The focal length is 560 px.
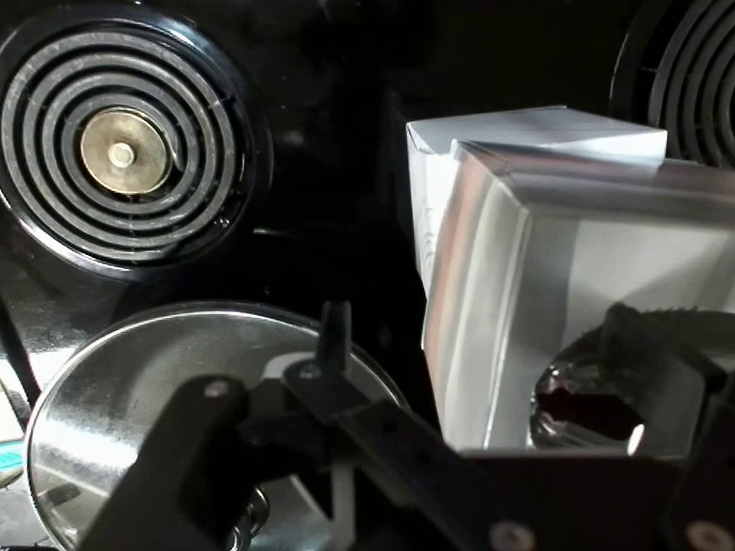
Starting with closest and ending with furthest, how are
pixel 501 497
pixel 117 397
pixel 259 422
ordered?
pixel 501 497 → pixel 259 422 → pixel 117 397

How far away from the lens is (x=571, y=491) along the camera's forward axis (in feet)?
0.29

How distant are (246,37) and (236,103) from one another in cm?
4.2

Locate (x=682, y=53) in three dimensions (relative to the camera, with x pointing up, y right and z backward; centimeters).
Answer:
(14.8, 20.9, -37.0)

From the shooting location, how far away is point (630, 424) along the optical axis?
160mm

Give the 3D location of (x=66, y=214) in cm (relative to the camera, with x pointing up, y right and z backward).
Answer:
(4.2, -20.5, -38.7)

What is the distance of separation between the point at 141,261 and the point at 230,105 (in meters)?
0.13

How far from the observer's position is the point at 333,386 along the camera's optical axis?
0.12 meters

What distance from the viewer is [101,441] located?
41.5cm

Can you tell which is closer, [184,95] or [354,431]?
[354,431]

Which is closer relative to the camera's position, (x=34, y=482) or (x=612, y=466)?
(x=612, y=466)

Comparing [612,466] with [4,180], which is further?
[4,180]

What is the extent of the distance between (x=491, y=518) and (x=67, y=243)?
0.41m

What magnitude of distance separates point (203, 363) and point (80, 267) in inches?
4.42

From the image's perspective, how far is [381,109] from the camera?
1.254 ft

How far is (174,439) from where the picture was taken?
9.8 centimetres

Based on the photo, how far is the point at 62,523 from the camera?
40.6 cm

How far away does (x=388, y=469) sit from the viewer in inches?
3.31

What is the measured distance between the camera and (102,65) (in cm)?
35.5

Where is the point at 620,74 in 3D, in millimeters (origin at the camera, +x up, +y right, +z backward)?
(136, 172, -379)

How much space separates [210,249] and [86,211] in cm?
8.5

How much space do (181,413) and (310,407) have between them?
2.4 centimetres

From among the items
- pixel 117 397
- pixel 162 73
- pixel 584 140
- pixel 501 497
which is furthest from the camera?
pixel 117 397
